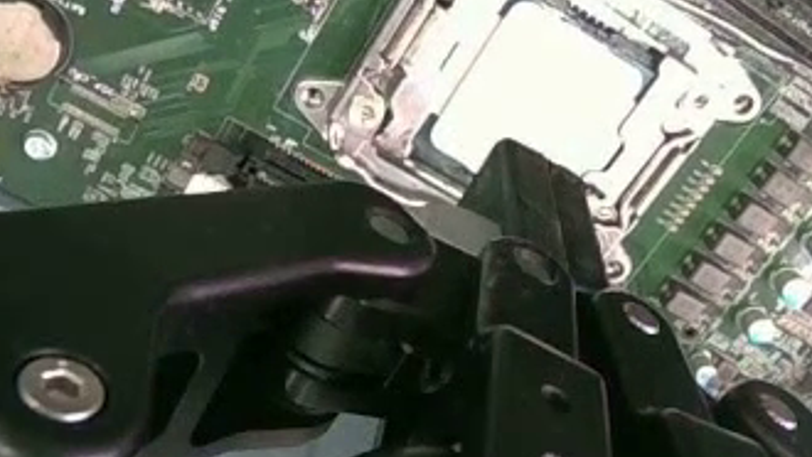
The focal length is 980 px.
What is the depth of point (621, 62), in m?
0.240
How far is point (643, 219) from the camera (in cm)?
26.8
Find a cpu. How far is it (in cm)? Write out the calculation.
Location: (542, 92)
Edge pixels: (473, 64), (611, 154)
Size in pixels = √((611 − 473)² + (154 − 64)²) = 165 px
Physical size ≈ 4.3 cm
Depth = focal length × physical size ÷ size in pixels = 980 × 4.3 ÷ 165 = 25.5 cm
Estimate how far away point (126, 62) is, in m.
0.240
